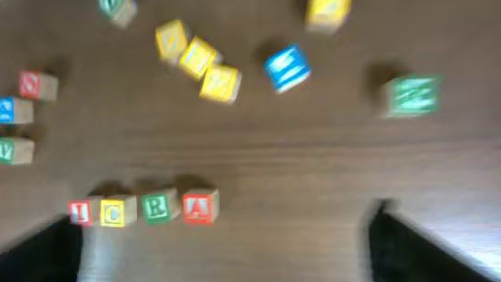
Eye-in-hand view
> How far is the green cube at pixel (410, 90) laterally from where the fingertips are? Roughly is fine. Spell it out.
right by one hundred seventy-three millimetres
